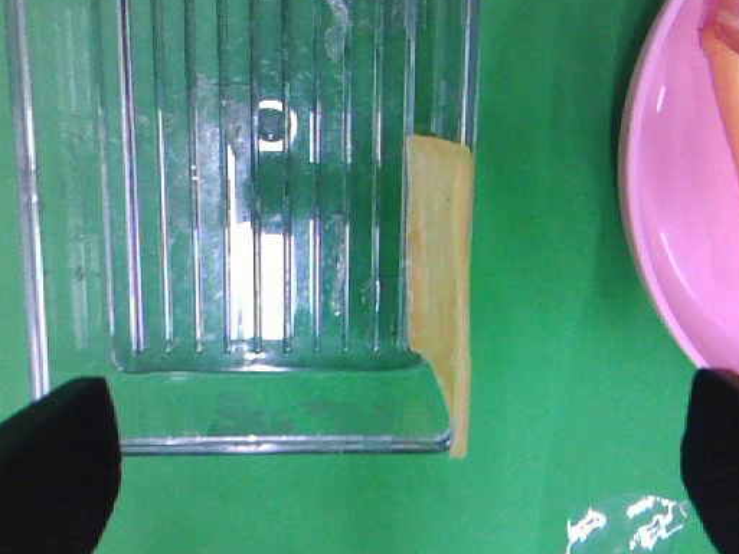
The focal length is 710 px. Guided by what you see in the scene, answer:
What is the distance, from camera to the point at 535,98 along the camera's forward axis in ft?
0.83

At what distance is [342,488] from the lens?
288 mm

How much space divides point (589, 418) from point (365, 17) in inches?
6.93

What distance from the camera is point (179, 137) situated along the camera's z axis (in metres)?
0.25

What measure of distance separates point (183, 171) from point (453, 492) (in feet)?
0.53

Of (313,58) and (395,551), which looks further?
(395,551)

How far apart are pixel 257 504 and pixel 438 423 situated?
0.08 metres

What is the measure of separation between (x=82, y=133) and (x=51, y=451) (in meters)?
0.18

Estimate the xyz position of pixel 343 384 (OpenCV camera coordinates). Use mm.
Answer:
(-10, 42, 278)

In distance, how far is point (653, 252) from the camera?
0.25 m

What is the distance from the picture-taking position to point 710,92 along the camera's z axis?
249 millimetres

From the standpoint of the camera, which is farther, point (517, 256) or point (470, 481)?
point (470, 481)

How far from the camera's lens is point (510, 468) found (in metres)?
0.29

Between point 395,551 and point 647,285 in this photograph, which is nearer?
point 647,285

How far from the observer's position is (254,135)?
25.3 centimetres

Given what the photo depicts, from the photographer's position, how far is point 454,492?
0.29 m

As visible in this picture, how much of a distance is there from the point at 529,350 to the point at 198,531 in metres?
0.15

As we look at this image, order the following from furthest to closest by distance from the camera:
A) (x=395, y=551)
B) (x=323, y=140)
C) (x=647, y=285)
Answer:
(x=395, y=551) > (x=323, y=140) > (x=647, y=285)

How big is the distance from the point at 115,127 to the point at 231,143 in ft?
0.13

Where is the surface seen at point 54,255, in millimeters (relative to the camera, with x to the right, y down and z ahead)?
(-113, -8, 263)

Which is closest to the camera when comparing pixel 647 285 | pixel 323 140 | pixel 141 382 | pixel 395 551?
pixel 647 285

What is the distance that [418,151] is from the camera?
0.804ft

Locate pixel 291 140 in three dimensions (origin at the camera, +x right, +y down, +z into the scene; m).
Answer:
(-0.028, -0.049, 0.254)
